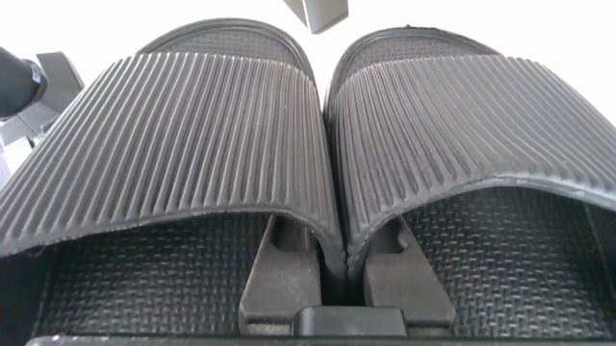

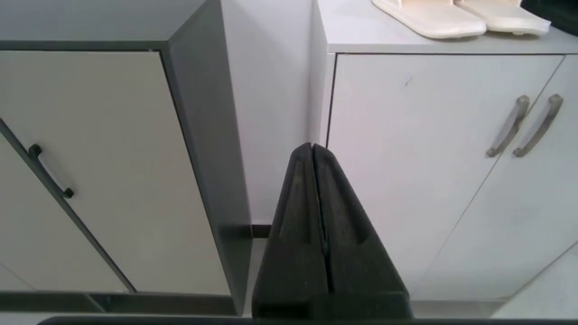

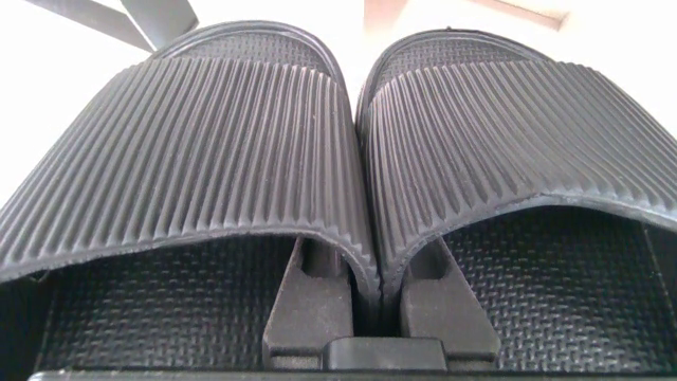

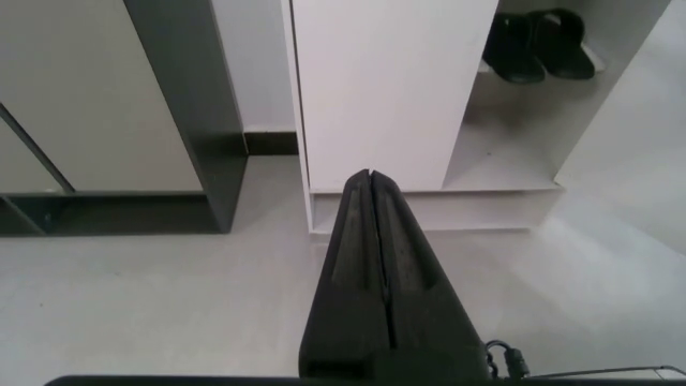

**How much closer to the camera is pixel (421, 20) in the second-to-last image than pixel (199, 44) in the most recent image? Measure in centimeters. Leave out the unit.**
20

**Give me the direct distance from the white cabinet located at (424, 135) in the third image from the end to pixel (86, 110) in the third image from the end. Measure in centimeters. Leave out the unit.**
40

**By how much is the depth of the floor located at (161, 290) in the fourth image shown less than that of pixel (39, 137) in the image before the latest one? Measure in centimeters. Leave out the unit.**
10

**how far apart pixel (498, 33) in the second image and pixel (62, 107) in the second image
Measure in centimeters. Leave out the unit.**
48

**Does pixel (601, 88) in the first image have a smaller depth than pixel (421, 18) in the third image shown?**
yes

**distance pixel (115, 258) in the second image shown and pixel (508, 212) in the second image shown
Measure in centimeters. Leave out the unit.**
69

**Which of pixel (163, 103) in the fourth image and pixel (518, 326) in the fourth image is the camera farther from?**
pixel (518, 326) in the fourth image

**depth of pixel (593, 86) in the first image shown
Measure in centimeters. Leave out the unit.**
29

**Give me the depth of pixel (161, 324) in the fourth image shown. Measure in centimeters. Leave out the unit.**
58

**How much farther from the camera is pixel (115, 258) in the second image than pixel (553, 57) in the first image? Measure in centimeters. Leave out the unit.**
26

